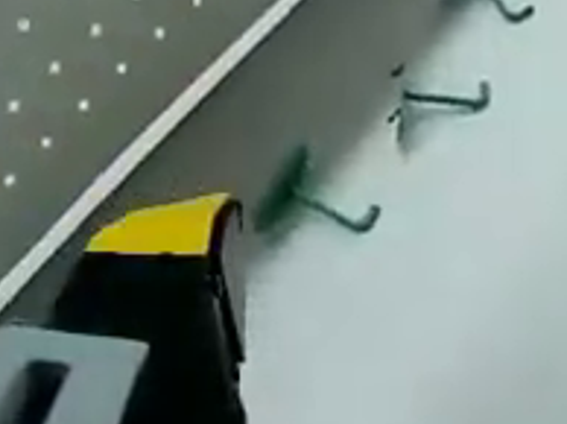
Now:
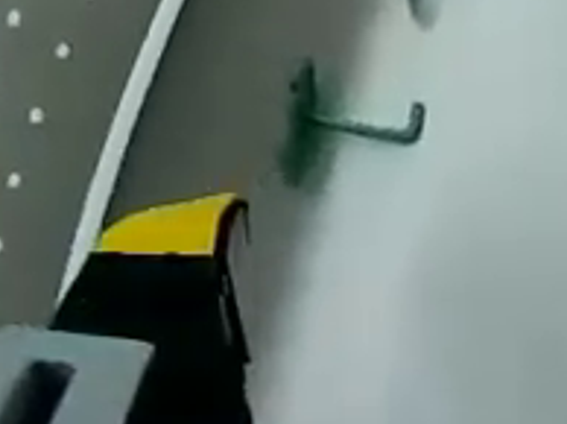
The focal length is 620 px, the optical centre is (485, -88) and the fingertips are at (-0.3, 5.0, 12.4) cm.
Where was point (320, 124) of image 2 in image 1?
[297, 197]
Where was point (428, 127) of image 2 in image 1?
[379, 225]
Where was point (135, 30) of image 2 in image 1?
[147, 113]
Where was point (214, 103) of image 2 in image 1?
[218, 161]
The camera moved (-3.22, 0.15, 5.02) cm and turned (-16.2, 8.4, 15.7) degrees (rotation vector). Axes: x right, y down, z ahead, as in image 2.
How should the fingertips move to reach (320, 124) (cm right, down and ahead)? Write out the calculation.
Match in image 1: (297, 197)
Lens distortion: too large to triangulate
Estimated depth ≈ 20.1 cm
Right of the camera ≈ -5.7 cm
Down from the camera ≈ 7.3 cm
Offset = (right, down, depth) - fingertips = (-5.7, 7.3, 20.1) - (-0.3, 5.0, 12.4) = (-5.4, 2.3, 7.7) cm
If I closed now, would that point be between the fingertips? no
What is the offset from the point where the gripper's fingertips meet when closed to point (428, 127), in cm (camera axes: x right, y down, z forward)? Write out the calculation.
Match in image 1: (379, 225)
Lens distortion: large, but it mostly cancels out here
With the camera's turn undone = (379, 225) rotated by (16.2, -8.4, -15.7) degrees = (359, 61)
Shift in x = 359 - 428 = -69 px
Pixels from centre = 359 - 485 = -126 px
Depth = (focal length · move right - pixels from centre · move ahead) / shift = (620 · (-3.22) - (-126) · 5.02) / (-69) = (-1996.4 - (-632.52)) / (-69) = -1363.88 / (-69) = 19.8 cm
Right of the camera ≈ -1.9 cm
Down from the camera ≈ 7.2 cm
Offset = (right, down, depth) - fingertips = (-1.9, 7.2, 19.8) - (-0.3, 5.0, 12.4) = (-1.6, 2.2, 7.4) cm
If I closed now, would that point be between the fingertips? no
